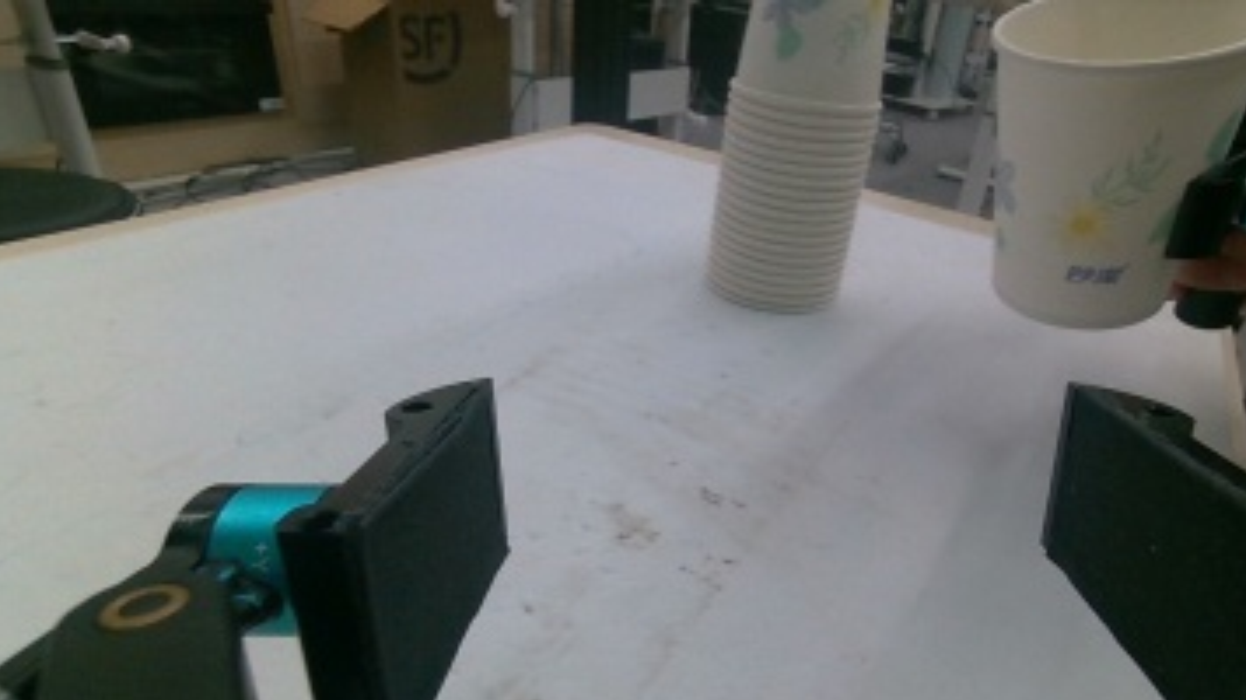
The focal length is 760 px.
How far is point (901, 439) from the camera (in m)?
0.30
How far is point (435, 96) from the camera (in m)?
2.36
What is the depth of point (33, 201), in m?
0.93
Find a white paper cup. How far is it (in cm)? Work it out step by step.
Pixel: (813, 57)
Edge pixels: (743, 52), (883, 52)
Size in the image = 883 - 743 = 140 px
Real size: about 6.1 cm
Depth = focal length * real size / size in the image = 760 * 6.1 / 140 = 33.1 cm
